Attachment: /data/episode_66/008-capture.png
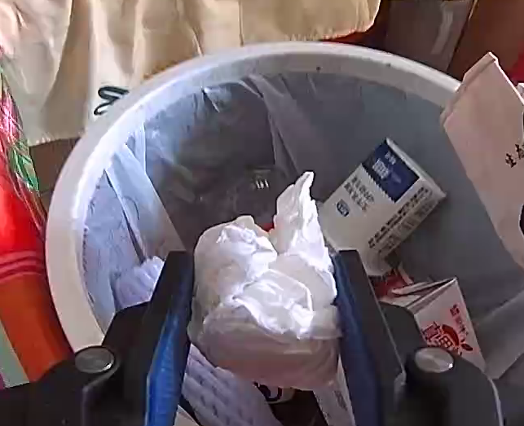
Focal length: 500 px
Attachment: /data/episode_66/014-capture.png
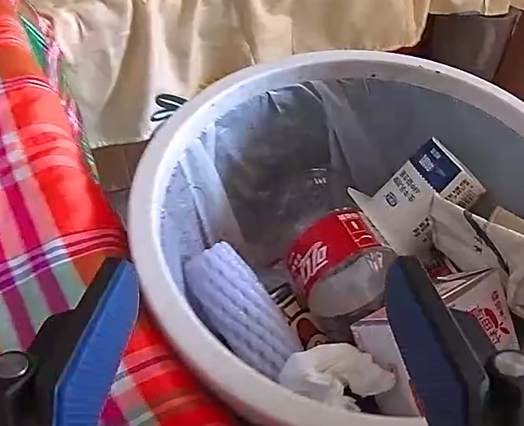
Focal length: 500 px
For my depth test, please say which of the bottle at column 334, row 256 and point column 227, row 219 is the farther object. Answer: point column 227, row 219
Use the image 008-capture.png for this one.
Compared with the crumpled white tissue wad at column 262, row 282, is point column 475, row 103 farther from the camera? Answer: yes
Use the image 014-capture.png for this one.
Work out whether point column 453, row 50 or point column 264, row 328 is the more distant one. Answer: point column 453, row 50
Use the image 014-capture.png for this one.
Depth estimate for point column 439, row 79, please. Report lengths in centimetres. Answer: 29.6cm
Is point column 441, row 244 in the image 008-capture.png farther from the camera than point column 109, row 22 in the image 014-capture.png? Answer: no
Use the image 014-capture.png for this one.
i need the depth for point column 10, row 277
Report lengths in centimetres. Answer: 19.1cm
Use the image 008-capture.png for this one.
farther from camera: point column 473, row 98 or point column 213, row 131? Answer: point column 213, row 131
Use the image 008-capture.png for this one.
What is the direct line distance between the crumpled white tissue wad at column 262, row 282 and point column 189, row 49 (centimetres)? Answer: 56.8cm
